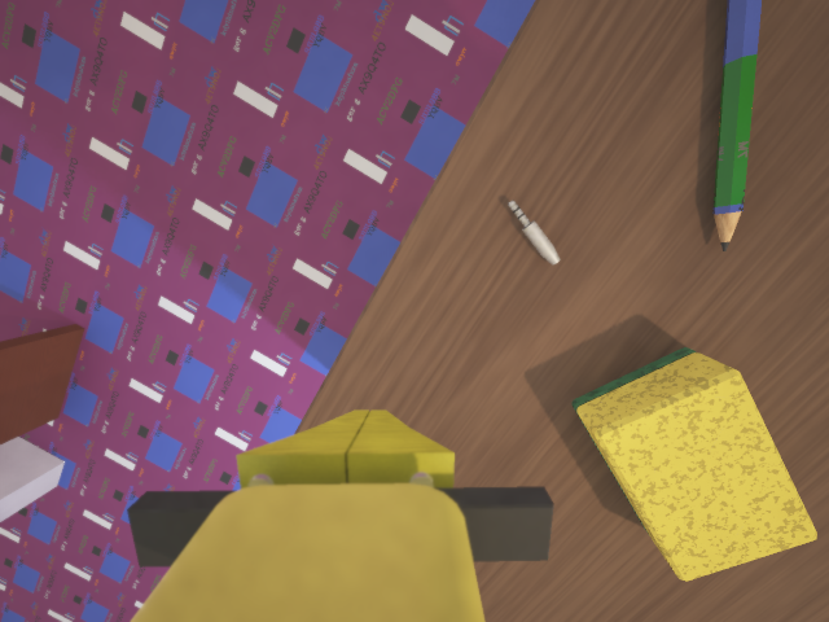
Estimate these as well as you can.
What is the two-direction offset between the gripper axis and the sponge?
Options: left by 14.2 cm, up by 3.2 cm | right by 14.2 cm, down by 3.2 cm | right by 14.2 cm, up by 3.2 cm | left by 14.2 cm, down by 3.2 cm
-> right by 14.2 cm, down by 3.2 cm
Please identify which of the pencil and the plug is closest to the gripper fingertips.
Options: the pencil | the plug
-> the plug
Lateral shift needed to align the end effector with the spot at pixel (662, 139)?
Options: right by 12.7 cm | left by 12.7 cm
-> right by 12.7 cm
tcp to the sponge along the approach axis, how far
-> 1.6 cm
Camera view: the spot at pixel (650, 263) left or right of the gripper?
Options: left | right
-> right
In the wrist view, how should the gripper be shifted to sit in line with the spot at pixel (720, 600)?
Options: right by 20.4 cm, down by 14.9 cm | right by 20.4 cm, up by 14.9 cm | left by 20.4 cm, down by 14.9 cm | left by 20.4 cm, up by 14.9 cm
-> right by 20.4 cm, down by 14.9 cm
Vertical offset of the spot at pixel (650, 263) w.r.t. gripper axis, gripper frame.
Options: down by 5.4 cm | up by 5.4 cm
-> up by 5.4 cm
The spot at pixel (720, 600) — how far ahead of the fingertips along the approach axis?
Options: 7.3 cm | 12.6 cm | 4.3 cm | 2.5 cm
-> 4.3 cm
